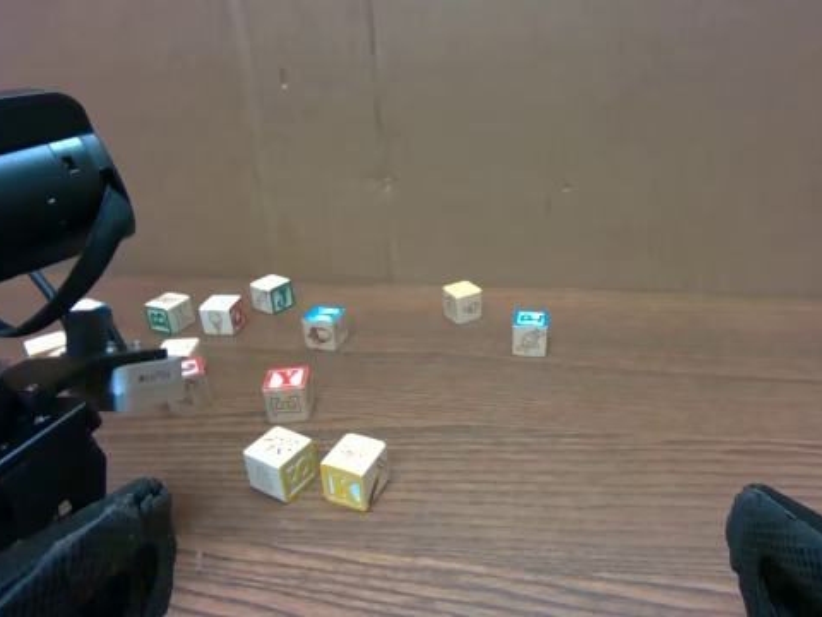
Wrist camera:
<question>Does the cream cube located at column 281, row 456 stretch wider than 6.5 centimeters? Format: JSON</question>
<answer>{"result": false}</answer>
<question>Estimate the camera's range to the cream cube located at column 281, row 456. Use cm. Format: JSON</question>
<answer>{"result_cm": 33.5}</answer>
